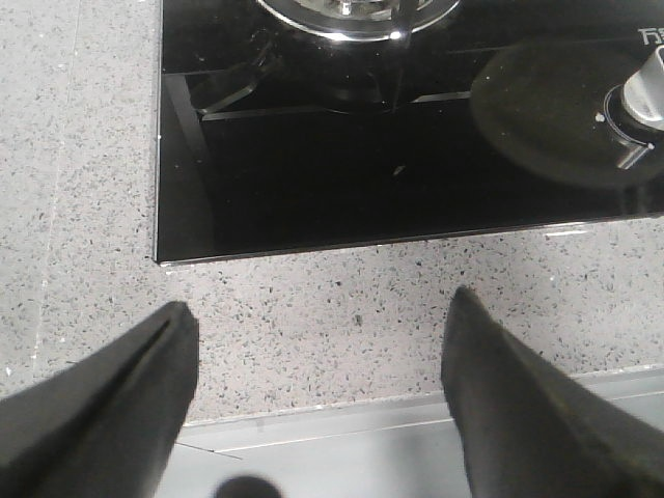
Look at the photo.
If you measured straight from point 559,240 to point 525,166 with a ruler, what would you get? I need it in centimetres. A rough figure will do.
about 5 centimetres
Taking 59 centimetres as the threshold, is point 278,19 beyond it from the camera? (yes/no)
no
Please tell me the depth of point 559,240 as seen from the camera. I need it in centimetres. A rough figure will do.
about 31 centimetres
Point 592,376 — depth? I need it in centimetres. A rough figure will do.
about 27 centimetres
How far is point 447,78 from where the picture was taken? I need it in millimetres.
about 352 millimetres
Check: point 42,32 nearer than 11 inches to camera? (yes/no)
no
